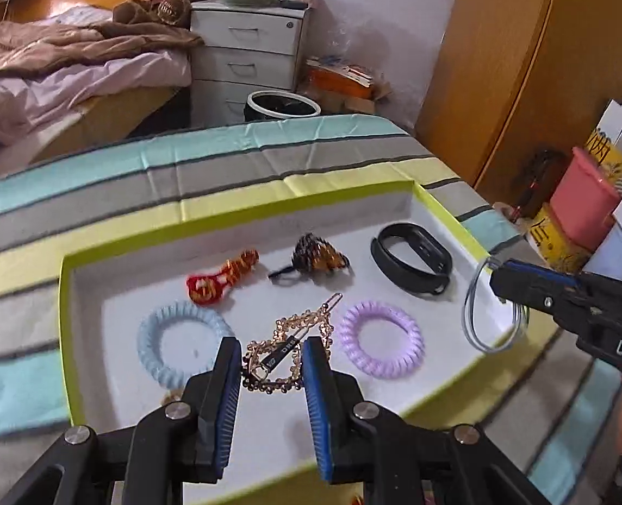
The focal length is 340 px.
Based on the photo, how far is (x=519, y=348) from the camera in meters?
0.22

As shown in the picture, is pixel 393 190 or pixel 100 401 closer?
pixel 100 401

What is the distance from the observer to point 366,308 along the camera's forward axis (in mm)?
208

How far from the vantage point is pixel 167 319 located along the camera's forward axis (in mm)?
176

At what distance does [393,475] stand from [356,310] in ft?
0.48

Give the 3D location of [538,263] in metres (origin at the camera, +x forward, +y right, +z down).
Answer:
(0.300, 0.247, 0.010)

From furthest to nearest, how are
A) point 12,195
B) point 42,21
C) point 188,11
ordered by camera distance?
point 42,21 → point 188,11 → point 12,195

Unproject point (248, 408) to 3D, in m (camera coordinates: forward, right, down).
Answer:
(0.156, -0.031, 0.080)

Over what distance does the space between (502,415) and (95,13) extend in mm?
1824

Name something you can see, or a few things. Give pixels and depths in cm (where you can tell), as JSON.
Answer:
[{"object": "wooden wardrobe", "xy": [549, 43]}, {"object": "bed", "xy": [5, 76]}, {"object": "bin", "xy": [282, 103], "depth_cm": 109.6}, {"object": "pale blue coil hair tie", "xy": [152, 342]}, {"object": "gold chain bracelet", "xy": [288, 353]}, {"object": "grey cord necklace", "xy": [476, 315]}]

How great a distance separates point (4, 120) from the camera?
1.335 feet

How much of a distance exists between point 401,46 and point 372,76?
0.717 ft

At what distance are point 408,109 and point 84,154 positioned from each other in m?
1.59

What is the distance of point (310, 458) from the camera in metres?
0.14

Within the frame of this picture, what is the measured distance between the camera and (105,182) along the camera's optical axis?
252mm

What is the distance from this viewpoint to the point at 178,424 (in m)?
0.07

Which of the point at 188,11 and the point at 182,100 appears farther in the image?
the point at 182,100

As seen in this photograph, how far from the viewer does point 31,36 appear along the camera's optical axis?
2.848ft
